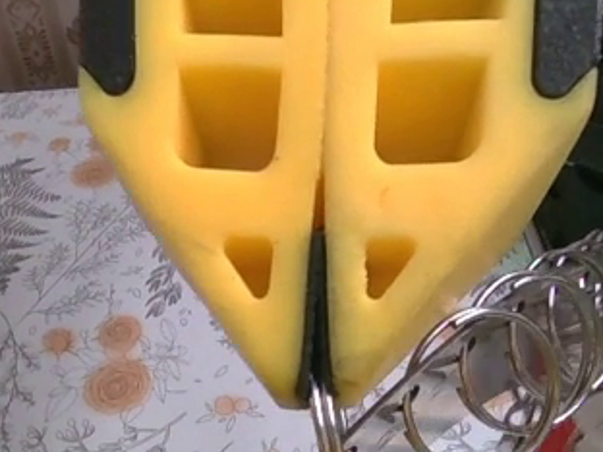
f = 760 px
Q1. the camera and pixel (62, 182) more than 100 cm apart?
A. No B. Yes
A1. A.

